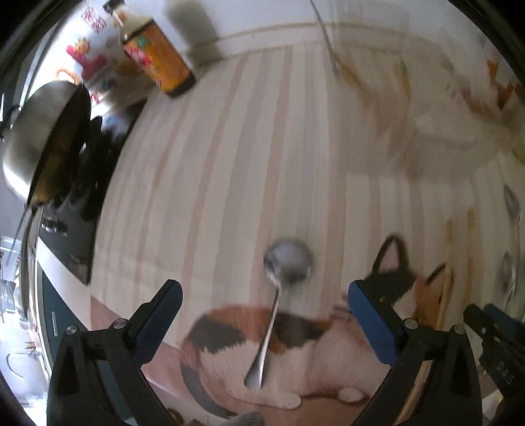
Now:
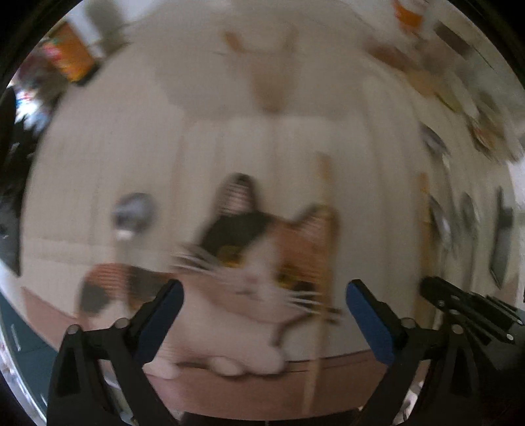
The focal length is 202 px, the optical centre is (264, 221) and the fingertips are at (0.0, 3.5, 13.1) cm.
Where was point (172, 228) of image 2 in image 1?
[330, 280]
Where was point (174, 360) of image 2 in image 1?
[302, 393]
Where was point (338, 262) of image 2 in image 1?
[449, 310]
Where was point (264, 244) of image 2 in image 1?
[407, 296]
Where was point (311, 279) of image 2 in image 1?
[433, 324]
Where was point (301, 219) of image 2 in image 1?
[432, 275]
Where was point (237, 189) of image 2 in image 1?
[389, 247]
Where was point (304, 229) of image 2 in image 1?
[432, 284]
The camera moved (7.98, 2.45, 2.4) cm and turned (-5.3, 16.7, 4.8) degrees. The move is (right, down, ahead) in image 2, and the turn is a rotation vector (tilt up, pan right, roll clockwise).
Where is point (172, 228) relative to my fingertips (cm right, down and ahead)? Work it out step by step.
Same point in image 1: (330, 280)
Lens distortion: too large to triangulate
Depth ≈ 13.9 cm
Right of the camera ≈ -6.8 cm
Down from the camera ≈ 0.5 cm
Offset = (right, down, depth) − fingertips = (-6.8, 0.5, 13.9) − (0.0, 3.5, 13.1) = (-6.8, -3.0, 0.8) cm
Between the fingers? no
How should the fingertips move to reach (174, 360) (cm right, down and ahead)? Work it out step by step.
Same point in image 1: (302, 393)
Lens distortion: too large to triangulate
Depth ≈ 12.5 cm
Right of the camera ≈ -7.5 cm
Down from the camera ≈ 11.6 cm
Offset = (right, down, depth) − fingertips = (-7.5, 11.6, 12.5) − (0.0, 3.5, 13.1) = (-7.5, 8.1, -0.6) cm
Between the fingers? no
